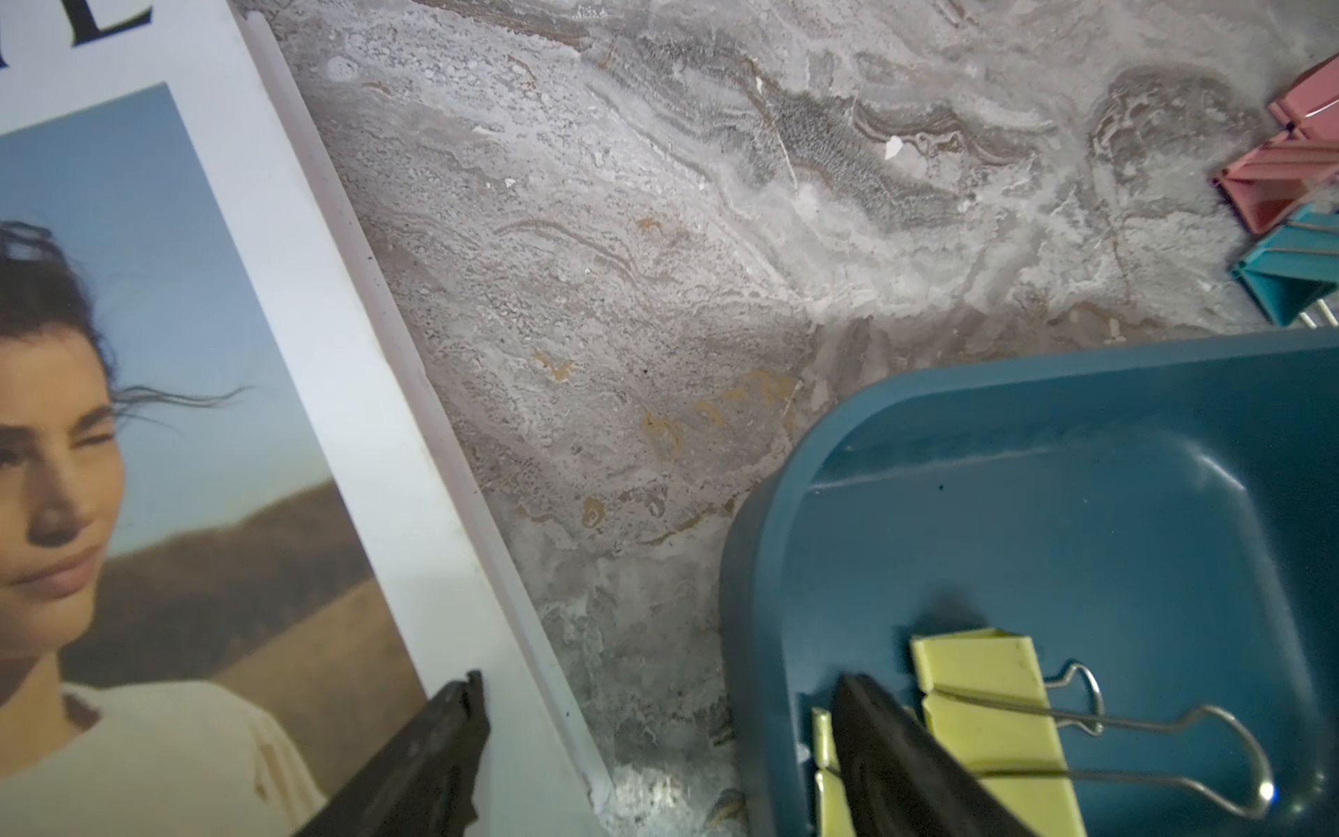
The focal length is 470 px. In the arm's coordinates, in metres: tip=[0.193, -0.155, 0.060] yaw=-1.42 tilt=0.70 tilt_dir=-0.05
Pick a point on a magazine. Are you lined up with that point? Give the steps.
Magazine: pixel (258, 573)
Going straight down, the gripper lands at: (635, 631)
Offset right in the image: about -0.082 m
Offset up in the image: about 0.021 m
Image right, in the arm's axes = (cos(yaw), sin(yaw)) = (cos(-1.42), sin(-1.42)) = (0.150, -0.989)
Image up, in the arm's axes = (-sin(yaw), cos(yaw)) = (0.989, 0.150)
Move = offset right * image right + offset up * image up = -0.082 * (0.150, -0.989) + 0.021 * (0.989, 0.150) = (0.008, 0.084) m
Target = tip + move = (0.193, -0.155) + (0.008, 0.084) = (0.201, -0.071) m
Length of the move = sqrt(0.008^2 + 0.084^2) = 0.084 m
Lined up (within 0.02 m)? 0.084 >= 0.02, so no
